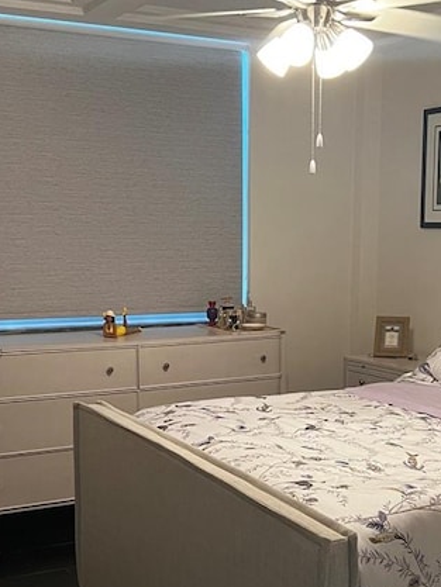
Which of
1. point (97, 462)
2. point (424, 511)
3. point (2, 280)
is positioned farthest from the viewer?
point (2, 280)

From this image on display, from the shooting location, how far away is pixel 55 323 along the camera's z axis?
4.62m

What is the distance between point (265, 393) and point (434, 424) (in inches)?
64.3

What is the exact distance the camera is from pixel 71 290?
4636 millimetres

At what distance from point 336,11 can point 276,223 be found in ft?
8.10

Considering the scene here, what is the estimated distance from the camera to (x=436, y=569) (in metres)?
2.05

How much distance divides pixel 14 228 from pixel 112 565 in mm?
1990

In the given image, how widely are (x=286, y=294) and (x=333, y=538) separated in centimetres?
332

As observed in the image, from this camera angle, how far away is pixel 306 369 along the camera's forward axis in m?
5.24

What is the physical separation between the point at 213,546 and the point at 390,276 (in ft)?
10.0

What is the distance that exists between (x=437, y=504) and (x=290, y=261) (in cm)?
308

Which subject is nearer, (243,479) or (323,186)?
(243,479)

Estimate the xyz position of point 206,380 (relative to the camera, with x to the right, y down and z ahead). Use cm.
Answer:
(-7, 44, 450)

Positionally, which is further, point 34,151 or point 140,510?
point 34,151

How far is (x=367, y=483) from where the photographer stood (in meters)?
2.38

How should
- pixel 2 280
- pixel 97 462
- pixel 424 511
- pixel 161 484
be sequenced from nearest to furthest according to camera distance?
pixel 424 511, pixel 161 484, pixel 97 462, pixel 2 280

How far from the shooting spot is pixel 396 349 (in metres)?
4.90

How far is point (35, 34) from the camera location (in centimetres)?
447

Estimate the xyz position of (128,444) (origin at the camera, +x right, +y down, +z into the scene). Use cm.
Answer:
(-30, 49, 293)

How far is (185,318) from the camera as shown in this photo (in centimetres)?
495

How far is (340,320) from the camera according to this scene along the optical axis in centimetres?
529

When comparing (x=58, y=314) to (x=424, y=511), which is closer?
(x=424, y=511)

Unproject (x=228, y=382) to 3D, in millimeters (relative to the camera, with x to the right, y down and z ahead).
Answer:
(43, 449, 4555)
